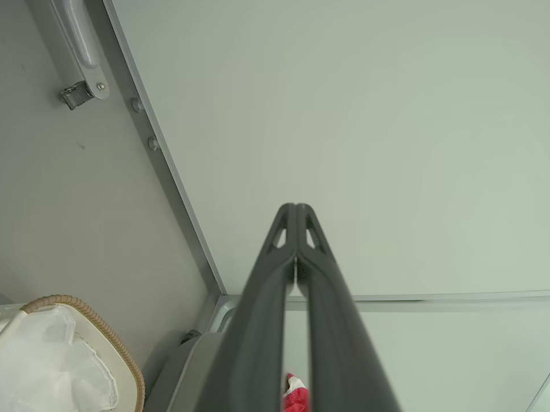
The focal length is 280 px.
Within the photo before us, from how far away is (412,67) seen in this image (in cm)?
47.9

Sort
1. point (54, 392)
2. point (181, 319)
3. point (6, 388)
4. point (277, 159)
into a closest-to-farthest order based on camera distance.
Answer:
point (6, 388) < point (54, 392) < point (277, 159) < point (181, 319)

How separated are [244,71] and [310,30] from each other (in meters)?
0.141

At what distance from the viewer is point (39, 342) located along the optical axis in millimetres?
376

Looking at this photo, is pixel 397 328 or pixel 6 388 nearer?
pixel 6 388

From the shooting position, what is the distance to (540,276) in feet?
2.234

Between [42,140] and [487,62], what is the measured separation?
74.7 cm

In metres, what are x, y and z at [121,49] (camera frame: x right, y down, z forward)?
(-0.304, -0.310, 0.550)

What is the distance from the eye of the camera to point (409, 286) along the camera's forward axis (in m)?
0.795

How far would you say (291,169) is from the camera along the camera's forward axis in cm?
64.0

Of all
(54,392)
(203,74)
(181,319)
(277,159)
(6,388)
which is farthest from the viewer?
(181,319)

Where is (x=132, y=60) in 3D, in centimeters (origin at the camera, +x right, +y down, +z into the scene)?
(-28.6, -29.1, 55.9)

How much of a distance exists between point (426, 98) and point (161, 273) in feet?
2.344

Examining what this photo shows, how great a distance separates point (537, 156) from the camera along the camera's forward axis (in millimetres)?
500

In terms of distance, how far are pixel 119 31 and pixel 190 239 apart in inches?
21.74

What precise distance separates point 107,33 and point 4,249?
1.438 feet

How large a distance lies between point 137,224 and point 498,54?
77.7cm

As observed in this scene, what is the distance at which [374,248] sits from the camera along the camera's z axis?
2.403ft

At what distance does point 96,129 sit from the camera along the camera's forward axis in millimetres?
561

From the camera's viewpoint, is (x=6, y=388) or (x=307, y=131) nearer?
(x=6, y=388)

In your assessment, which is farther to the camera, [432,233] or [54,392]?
[432,233]

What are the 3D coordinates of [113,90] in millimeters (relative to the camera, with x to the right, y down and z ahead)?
(-347, -249, 602)

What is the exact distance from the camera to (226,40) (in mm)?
510
